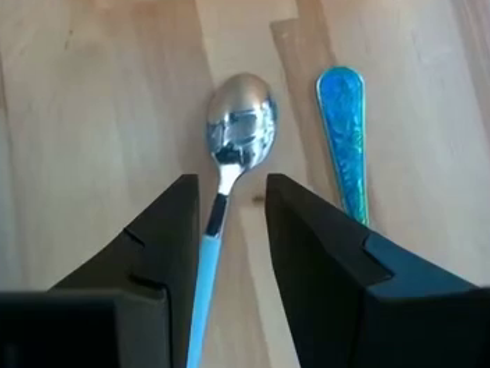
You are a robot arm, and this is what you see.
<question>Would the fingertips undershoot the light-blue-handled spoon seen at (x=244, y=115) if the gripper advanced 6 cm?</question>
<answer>yes</answer>
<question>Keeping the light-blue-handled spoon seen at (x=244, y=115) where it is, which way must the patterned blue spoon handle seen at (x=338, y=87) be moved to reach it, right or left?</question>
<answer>left</answer>
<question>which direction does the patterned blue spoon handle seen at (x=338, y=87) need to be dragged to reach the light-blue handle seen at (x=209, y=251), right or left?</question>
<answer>left</answer>
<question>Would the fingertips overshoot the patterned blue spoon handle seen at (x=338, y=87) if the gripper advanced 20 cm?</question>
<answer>yes</answer>
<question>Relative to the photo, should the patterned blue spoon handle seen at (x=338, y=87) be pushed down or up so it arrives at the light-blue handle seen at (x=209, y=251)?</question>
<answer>down</answer>
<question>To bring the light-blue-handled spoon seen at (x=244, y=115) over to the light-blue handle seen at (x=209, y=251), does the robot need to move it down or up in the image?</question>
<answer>down</answer>
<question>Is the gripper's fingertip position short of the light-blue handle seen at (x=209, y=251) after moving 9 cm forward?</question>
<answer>no</answer>
